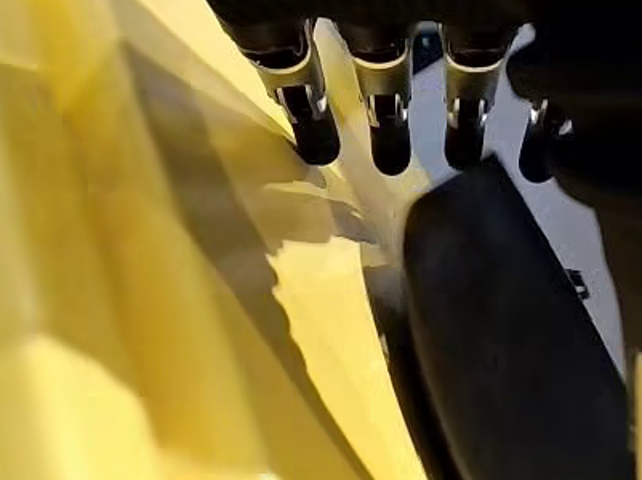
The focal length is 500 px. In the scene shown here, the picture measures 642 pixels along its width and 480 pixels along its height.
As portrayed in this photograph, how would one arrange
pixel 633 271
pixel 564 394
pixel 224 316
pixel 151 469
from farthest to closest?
1. pixel 564 394
2. pixel 224 316
3. pixel 151 469
4. pixel 633 271

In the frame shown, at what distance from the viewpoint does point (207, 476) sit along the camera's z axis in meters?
0.090

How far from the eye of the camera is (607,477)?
121 millimetres

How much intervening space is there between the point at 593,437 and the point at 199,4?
6.86 inches

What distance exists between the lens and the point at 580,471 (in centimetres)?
12.4

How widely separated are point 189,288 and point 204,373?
0.018 meters

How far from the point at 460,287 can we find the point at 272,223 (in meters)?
0.061

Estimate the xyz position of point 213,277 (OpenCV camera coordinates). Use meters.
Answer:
(-0.022, 0.008, 0.111)

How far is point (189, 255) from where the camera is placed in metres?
0.110

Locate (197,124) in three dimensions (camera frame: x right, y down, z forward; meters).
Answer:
(-0.030, -0.028, 0.137)

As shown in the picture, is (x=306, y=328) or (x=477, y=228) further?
(x=477, y=228)

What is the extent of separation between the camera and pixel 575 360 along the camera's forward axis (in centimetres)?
13.8

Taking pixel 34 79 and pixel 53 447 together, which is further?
pixel 34 79

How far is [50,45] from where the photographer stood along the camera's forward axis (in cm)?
12.8

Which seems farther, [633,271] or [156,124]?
[156,124]

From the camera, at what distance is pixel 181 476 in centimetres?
8.8

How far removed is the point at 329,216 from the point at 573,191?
0.106m

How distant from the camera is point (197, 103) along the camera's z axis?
142 millimetres

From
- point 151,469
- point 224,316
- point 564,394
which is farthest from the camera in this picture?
point 564,394

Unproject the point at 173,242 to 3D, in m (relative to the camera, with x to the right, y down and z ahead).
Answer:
(-0.030, 0.001, 0.111)

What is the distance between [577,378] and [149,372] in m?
0.114

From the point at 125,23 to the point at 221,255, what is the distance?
6.1 centimetres

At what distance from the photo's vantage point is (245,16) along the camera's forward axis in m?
0.106
